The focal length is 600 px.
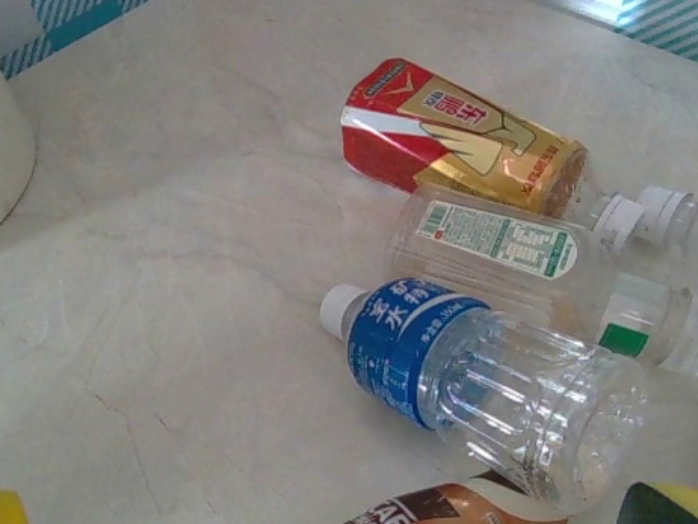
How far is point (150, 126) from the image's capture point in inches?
18.52

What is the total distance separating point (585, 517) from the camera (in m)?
0.27

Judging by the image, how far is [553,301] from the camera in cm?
28.6

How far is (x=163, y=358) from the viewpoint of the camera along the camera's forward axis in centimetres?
33.9

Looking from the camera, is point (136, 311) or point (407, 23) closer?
point (136, 311)

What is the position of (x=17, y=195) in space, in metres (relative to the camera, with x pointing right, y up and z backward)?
(-0.245, 0.049, -0.427)

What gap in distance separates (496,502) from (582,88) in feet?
1.09

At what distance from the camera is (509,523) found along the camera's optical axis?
23.6cm

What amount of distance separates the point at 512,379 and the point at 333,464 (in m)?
0.11

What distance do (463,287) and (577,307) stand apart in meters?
0.05

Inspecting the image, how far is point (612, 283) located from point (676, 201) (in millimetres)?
79

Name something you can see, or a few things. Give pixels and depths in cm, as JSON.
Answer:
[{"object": "green-printed label", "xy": [502, 248], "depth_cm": 29.7}, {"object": "blue-labelled bottle", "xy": [487, 376], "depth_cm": 23.9}]

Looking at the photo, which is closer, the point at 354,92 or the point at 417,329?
the point at 417,329

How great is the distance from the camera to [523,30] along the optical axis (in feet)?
1.67

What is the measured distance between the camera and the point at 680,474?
282 millimetres

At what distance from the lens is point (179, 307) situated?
0.36 m

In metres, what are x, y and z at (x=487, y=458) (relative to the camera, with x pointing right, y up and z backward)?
(0.057, -0.081, -0.244)

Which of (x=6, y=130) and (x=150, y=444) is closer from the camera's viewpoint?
(x=150, y=444)
